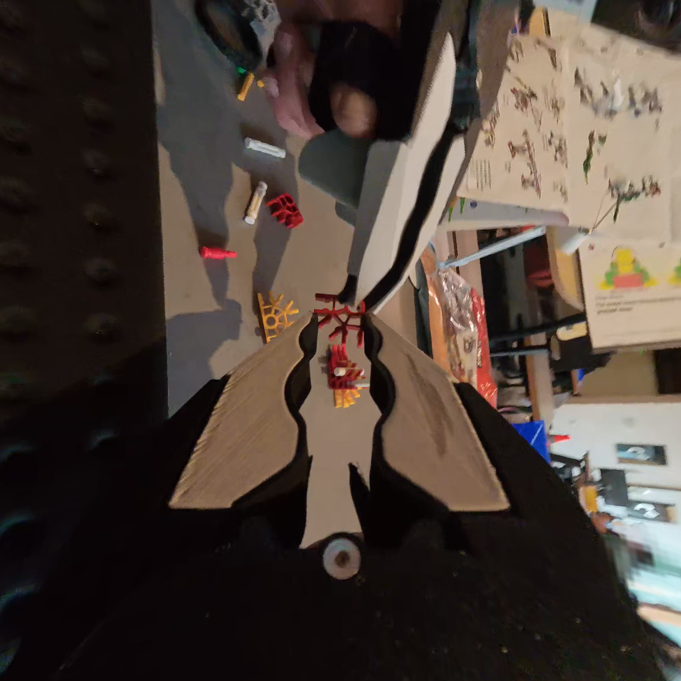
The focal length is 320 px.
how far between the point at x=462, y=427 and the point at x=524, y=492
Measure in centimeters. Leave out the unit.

1.9

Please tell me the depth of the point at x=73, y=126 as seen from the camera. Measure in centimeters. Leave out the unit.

12.7

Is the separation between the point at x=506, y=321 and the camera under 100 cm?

No

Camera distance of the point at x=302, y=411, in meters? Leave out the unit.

0.231

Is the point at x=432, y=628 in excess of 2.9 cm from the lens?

Yes

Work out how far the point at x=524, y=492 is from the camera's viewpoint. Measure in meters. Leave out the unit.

0.064

